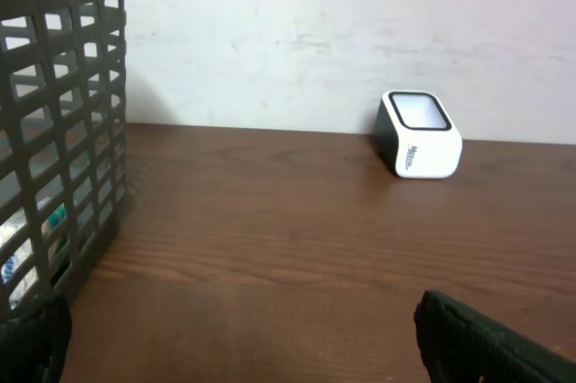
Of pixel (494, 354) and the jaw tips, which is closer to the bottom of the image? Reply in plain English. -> Pixel (494, 354) is closer to the bottom edge than the jaw tips.
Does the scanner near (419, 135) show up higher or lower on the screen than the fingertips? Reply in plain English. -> The scanner near (419, 135) is higher in the image.
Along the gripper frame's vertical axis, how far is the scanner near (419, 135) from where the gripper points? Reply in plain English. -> In the gripper's own frame, the vertical correction needed to align with the scanner near (419, 135) is 7.4 cm down.
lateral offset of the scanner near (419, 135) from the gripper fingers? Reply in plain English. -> The left-right offset of the scanner near (419, 135) with respect to the end effector is 23.2 cm to the right.
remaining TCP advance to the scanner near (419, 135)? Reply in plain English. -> The along-axis distance from the fingertips to the scanner near (419, 135) works out to 37.6 cm.
